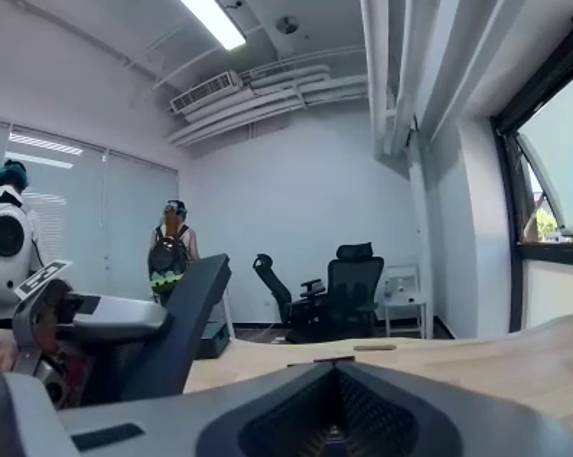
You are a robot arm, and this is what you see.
1. How far is the surface at column 309, row 72 from me, looking through this camera? (in meters)
Approximately 2.11 m.
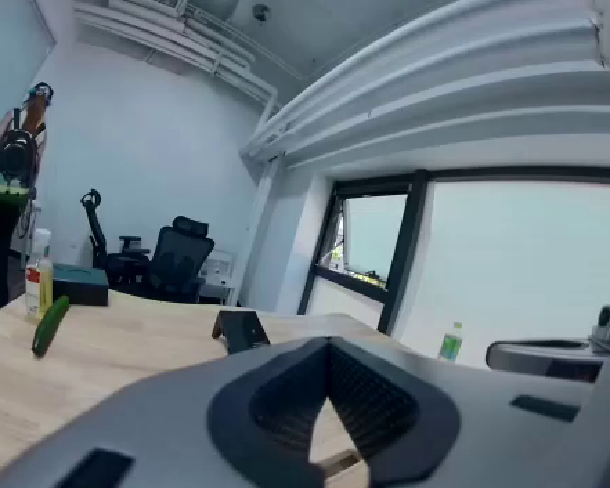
2. How far is the surface at column 163, row 188 from me, looking through this camera? (in meters)
Approximately 2.02 m.
